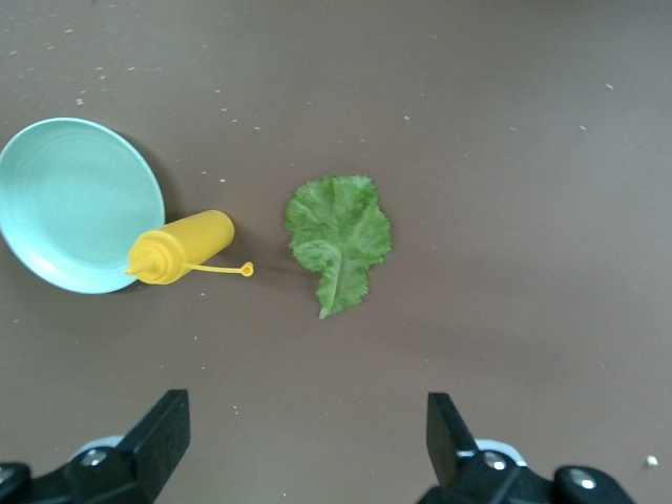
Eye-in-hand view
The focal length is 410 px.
Would you mind estimating how wide the leaf at (337, 225) is?
1: 3.2 cm
2: 10.9 cm
3: 5.9 cm
4: 1.7 cm
2
Give the depth of the plate at (80, 193) relative to the camera.
1: 47.1 cm
2: 78.2 cm
1
